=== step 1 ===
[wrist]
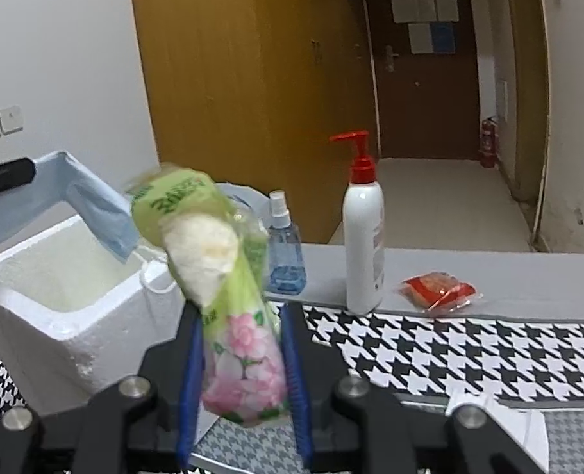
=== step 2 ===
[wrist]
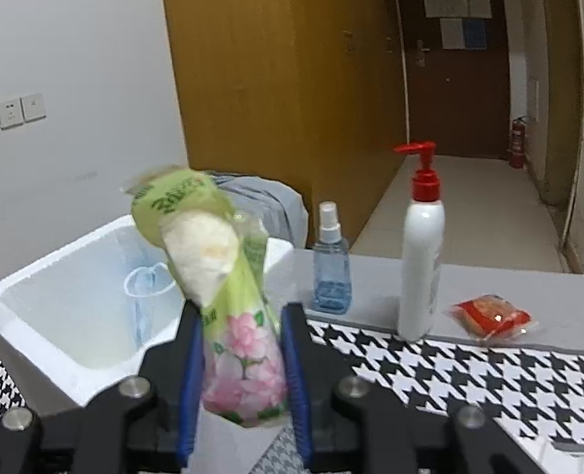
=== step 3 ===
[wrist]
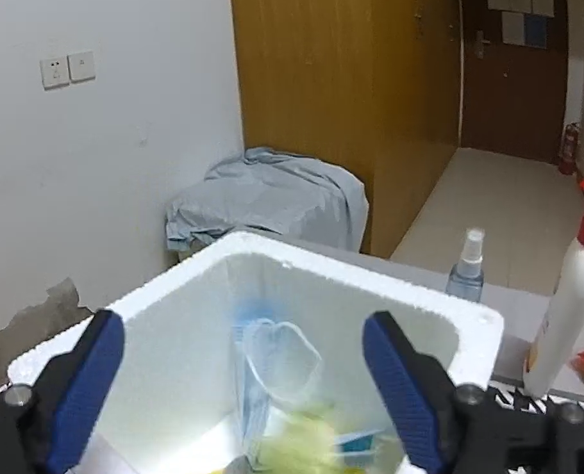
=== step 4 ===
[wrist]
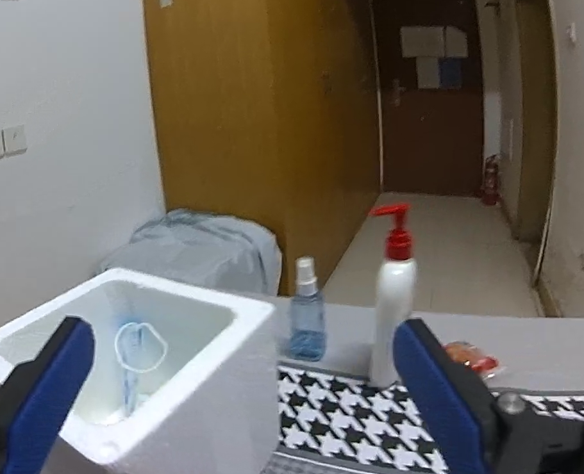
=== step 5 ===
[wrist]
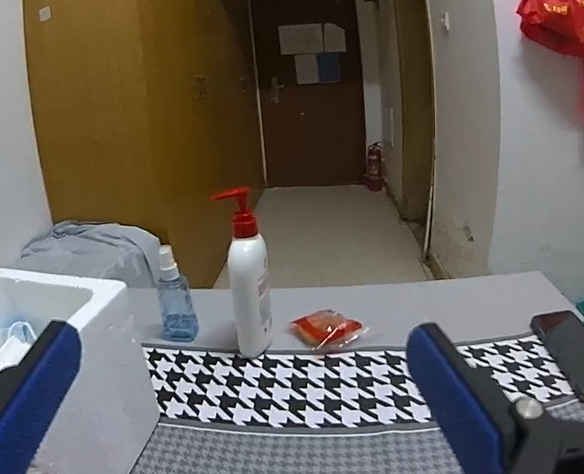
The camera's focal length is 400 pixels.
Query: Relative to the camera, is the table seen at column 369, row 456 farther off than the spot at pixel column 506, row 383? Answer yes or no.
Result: no
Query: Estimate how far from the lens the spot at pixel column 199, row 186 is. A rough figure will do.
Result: 1.97 metres
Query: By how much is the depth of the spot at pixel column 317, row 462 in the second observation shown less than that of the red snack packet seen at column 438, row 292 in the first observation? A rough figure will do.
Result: 0.36 metres
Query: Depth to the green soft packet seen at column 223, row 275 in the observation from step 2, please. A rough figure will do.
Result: 0.11 metres
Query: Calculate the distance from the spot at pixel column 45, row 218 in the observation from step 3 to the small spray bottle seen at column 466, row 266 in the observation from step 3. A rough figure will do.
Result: 1.07 metres
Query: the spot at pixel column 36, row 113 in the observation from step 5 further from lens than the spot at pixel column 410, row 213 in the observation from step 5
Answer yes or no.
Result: no
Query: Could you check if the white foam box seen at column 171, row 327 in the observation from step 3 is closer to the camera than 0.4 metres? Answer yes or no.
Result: yes
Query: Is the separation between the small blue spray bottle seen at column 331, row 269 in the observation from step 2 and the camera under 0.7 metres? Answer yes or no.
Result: yes
